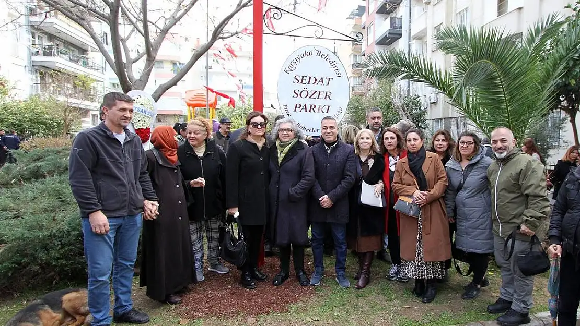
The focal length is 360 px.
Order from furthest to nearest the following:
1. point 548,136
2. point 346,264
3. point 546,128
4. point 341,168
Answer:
point 548,136 → point 546,128 → point 346,264 → point 341,168

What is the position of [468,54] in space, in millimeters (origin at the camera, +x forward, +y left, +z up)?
(5020, -2465, 1501)

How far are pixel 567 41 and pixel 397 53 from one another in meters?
2.24

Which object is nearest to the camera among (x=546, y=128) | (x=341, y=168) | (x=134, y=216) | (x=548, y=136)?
(x=134, y=216)

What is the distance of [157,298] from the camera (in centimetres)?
367

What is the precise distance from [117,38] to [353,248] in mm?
6988

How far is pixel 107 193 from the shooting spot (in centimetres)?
304

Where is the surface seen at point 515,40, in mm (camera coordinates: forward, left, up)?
(4957, -3075, 1675)

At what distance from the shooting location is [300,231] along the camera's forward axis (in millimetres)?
4160

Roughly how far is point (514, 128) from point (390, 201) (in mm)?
1990

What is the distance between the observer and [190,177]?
13.7ft

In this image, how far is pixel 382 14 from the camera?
3141 centimetres

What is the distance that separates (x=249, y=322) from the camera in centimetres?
353

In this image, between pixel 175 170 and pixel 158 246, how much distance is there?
80cm

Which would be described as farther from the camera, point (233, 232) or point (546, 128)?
point (546, 128)

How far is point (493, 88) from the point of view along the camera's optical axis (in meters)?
4.84

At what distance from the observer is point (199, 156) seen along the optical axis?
166 inches

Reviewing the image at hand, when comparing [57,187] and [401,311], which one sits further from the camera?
[57,187]

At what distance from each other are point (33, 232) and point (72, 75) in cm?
2664

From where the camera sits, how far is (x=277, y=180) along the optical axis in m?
4.25

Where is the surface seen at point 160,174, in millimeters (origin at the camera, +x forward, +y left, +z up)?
(3742, 1332, -124)

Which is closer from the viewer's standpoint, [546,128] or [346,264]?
[346,264]

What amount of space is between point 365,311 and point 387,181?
1.49 meters
